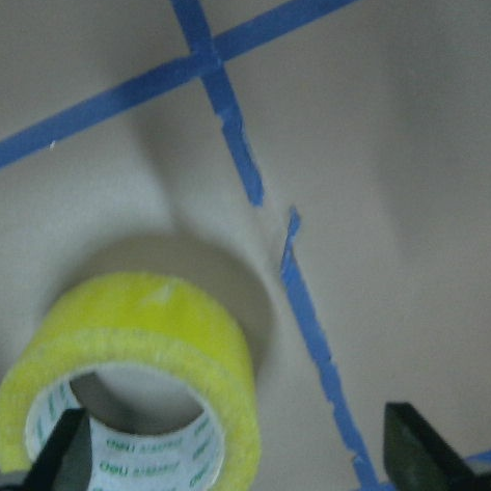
- In this image, is the roll less than 3in from the tips of the fingers?
- yes
